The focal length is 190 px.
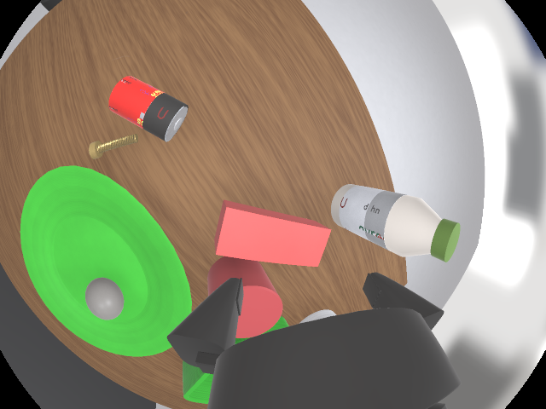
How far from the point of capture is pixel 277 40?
0.15 metres

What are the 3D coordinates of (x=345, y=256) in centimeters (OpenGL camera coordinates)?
(9.2, -6.6, -22.9)

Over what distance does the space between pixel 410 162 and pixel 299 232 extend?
4.678ft

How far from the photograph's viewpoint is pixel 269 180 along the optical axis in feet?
0.58

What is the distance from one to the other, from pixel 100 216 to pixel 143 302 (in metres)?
0.10

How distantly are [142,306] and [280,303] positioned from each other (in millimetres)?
151

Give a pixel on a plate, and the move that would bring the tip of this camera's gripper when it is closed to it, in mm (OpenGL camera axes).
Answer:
(102,249), offset (-185, 3, -29)

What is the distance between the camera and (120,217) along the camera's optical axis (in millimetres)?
129

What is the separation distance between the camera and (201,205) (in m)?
0.16

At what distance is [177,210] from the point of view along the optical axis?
0.16 metres

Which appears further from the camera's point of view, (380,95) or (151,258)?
(380,95)

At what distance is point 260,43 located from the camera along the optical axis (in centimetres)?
14.4

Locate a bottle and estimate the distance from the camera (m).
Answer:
(395,221), 0.124 m

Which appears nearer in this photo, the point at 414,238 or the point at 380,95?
the point at 414,238

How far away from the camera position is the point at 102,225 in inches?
5.08

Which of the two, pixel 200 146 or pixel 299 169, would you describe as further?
pixel 299 169

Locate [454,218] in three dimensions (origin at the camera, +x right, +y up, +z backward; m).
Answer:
(2.336, -0.181, -1.693)

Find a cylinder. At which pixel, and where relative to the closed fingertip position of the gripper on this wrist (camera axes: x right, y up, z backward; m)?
(255, 297), offset (-0.033, -0.023, -0.029)

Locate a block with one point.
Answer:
[269,236]

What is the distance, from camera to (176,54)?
12.3 centimetres

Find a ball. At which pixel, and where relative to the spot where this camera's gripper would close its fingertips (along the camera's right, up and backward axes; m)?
(104, 298), offset (-0.168, -0.036, -0.006)

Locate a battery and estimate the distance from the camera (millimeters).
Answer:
(148,107), 103 millimeters

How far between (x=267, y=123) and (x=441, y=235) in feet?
0.55
